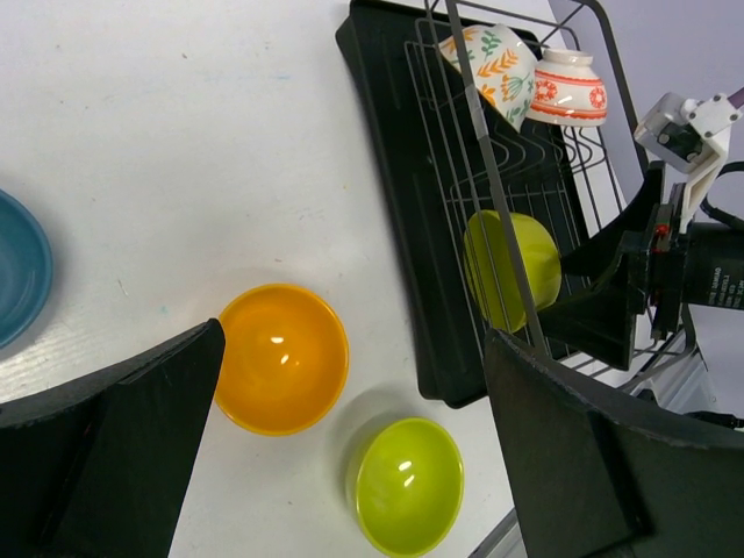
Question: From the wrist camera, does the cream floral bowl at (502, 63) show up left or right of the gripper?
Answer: Right.

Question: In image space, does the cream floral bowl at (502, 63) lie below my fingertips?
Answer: No.

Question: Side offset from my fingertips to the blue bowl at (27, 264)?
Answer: Probably 22.0 cm left.

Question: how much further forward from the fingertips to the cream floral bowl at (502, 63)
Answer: 31.8 cm from the fingertips.

